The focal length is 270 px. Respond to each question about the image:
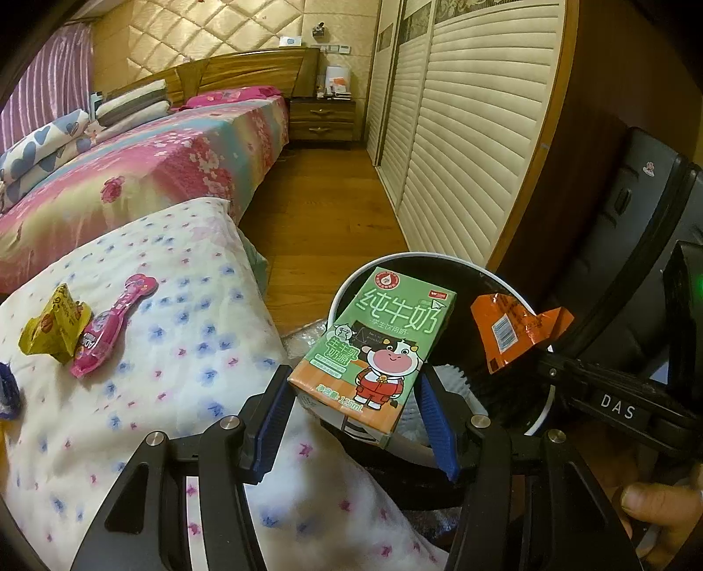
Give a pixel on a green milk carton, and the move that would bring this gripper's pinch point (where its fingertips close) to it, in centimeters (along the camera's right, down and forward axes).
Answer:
[374, 356], offset (0.8, -1.3, -2.0)

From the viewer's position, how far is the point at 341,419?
0.325 feet

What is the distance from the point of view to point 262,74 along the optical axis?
1671 mm

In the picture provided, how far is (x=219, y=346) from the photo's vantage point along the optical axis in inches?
6.45

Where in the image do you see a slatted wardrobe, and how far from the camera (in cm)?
[462, 132], 63.6 cm

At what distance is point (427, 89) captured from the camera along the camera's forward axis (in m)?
0.845

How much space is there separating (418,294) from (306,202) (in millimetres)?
1420

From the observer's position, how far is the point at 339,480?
11.9cm

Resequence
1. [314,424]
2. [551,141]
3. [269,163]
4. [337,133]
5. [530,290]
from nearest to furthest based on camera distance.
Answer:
[314,424] → [551,141] → [530,290] → [269,163] → [337,133]

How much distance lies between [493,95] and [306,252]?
0.888 metres

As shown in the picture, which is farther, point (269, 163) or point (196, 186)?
point (269, 163)

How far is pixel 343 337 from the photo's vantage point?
11.7 cm

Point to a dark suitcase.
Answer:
[637,246]

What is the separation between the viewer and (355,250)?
3.772 feet

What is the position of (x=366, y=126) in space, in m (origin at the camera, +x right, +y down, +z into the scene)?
(0.106, -1.598, 2.160)

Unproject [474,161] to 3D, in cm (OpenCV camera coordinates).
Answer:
(30.0, -35.2, 58.6)

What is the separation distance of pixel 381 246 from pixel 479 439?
1159mm

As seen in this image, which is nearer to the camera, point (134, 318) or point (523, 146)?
point (134, 318)

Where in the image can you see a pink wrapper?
[110,325]

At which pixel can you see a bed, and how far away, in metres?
(154, 163), 0.452 metres

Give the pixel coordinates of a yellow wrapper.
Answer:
(53, 325)

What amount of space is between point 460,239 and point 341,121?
1.893 meters

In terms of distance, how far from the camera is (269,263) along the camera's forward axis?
3.448ft
